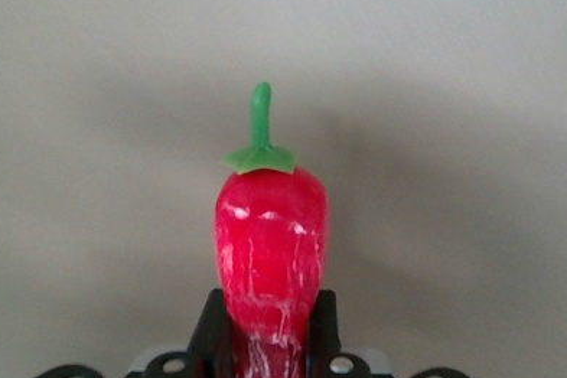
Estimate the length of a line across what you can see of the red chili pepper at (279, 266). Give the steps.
Actual size ≈ 2.6 cm
Opposite edges: (218, 266), (322, 266)
Apparent size = 322 − 218 = 104 px
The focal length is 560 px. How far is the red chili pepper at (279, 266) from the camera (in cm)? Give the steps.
Distance from the camera = focal length × actual size / apparent size = 560 × 2.6 / 104 = 14.0 cm
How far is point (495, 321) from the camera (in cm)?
21.9
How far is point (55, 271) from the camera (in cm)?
23.6
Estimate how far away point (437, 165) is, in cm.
21.3
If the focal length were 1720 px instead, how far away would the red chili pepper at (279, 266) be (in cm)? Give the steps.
Distance from the camera = focal length × actual size / apparent size = 1720 × 2.6 / 104 = 43.0 cm
